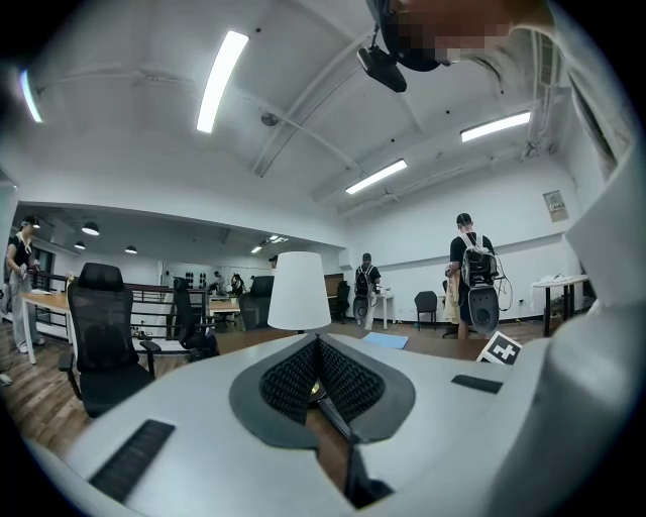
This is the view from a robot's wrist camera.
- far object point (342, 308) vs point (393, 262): point (342, 308)
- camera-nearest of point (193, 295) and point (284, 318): point (284, 318)
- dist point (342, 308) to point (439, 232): 3.4 meters
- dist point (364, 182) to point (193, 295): 3.7 meters
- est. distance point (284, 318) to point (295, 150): 3.3 meters
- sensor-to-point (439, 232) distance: 3.0 meters
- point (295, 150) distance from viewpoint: 2.6 meters
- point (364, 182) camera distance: 2.6 meters
